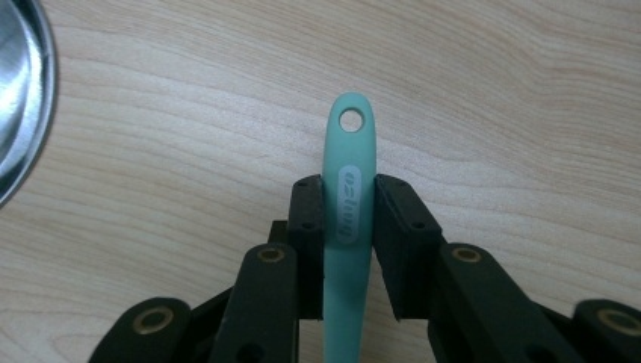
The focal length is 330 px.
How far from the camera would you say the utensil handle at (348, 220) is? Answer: 10.0cm.
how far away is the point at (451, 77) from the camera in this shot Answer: 13.9cm.
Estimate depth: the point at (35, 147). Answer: 14.0cm.
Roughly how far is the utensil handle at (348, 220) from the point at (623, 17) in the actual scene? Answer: 14.9cm.
